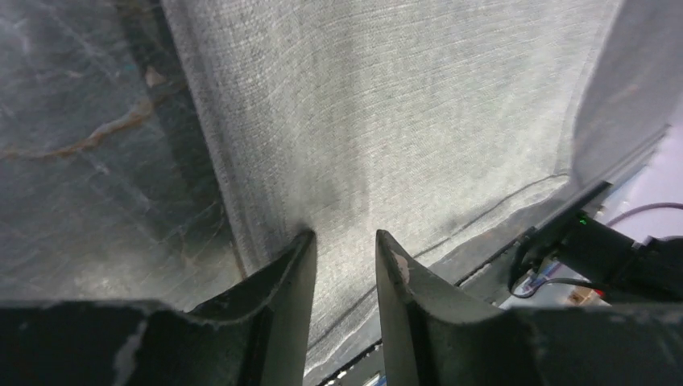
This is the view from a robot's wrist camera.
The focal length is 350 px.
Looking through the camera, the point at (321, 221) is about 15.0 centimeters away.
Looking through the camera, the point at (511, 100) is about 19.5 centimeters away.
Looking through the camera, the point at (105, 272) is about 10.4 centimeters away.
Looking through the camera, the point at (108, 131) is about 8.6 centimeters away.
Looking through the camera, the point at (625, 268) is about 34.8 centimeters away.
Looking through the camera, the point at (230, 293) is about 8.3 centimeters away.
